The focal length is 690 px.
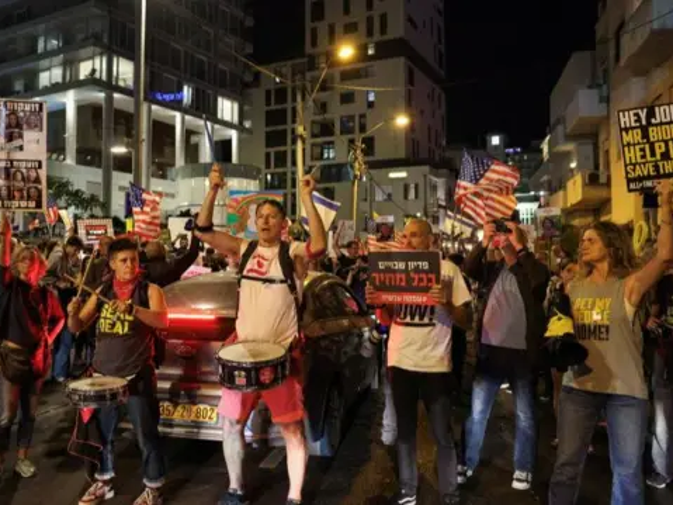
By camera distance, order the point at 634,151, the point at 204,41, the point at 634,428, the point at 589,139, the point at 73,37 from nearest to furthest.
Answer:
the point at 634,428 → the point at 634,151 → the point at 589,139 → the point at 73,37 → the point at 204,41

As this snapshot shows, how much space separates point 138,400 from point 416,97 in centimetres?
7540

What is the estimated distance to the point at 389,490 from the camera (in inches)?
216

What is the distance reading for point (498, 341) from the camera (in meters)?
5.48

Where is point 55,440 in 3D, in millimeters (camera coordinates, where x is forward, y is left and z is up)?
(6638, 2787, -1869)

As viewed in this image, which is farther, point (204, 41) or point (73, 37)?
point (204, 41)

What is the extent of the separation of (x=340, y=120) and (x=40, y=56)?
33.1m

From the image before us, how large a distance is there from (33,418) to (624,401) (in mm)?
4514

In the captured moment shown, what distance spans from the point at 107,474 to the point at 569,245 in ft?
24.7

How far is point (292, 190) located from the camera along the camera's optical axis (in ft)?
257

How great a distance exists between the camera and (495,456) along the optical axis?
21.4 feet

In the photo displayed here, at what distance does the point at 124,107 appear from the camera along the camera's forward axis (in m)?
54.4

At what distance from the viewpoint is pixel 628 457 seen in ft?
13.5

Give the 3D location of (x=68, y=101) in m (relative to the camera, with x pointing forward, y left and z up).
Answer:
(51.49, 20.62, 11.56)

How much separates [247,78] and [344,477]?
3047 inches

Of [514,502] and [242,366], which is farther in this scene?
[514,502]

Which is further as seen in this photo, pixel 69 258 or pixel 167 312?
pixel 69 258

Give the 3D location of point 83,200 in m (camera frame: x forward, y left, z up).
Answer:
(39.25, 14.79, 3.04)

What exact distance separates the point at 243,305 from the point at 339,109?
7243cm

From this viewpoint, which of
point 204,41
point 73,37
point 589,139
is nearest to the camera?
point 589,139

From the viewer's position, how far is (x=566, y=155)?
147ft

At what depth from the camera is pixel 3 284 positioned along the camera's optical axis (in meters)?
5.58

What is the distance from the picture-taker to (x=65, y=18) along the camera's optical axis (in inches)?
2006
